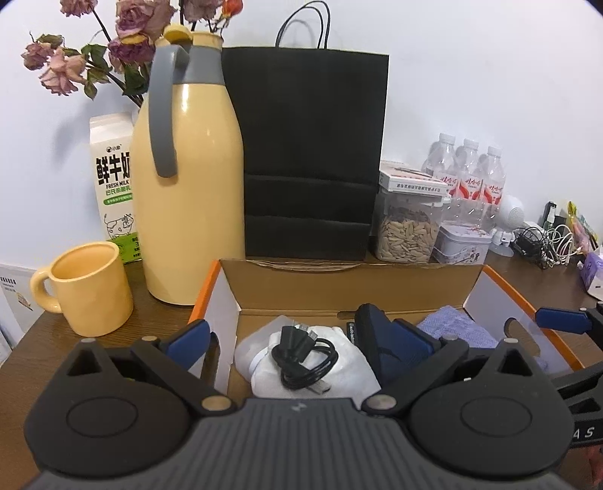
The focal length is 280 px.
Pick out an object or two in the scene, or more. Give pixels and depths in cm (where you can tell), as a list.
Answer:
- coiled black cable [303, 356]
- dark blue pouch [392, 341]
- black paper bag [311, 158]: 39.1 cm
- tall yellow jug [189, 196]: 26.1 cm

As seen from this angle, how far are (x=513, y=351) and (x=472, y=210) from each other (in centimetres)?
51.4

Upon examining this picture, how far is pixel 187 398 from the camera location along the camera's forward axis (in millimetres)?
60

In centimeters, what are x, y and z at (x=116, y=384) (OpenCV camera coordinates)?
(-4.9, 3.5, 5.7)

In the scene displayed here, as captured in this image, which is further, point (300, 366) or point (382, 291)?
point (382, 291)

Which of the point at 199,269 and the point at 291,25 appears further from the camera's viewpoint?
the point at 291,25

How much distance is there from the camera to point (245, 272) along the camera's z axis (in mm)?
286

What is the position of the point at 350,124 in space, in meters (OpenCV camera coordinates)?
(0.072, -0.180, 0.365)

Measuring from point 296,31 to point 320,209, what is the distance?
0.330 m

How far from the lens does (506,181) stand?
51.7cm

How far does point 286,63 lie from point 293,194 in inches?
7.80

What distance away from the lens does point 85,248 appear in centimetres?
27.5

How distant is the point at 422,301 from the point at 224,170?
0.905 feet

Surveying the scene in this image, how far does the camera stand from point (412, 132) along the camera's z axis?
476mm

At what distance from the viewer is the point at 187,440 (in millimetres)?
45

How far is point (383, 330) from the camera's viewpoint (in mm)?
214

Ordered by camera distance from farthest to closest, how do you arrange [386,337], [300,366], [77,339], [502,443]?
[77,339], [386,337], [300,366], [502,443]

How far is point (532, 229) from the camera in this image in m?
0.494
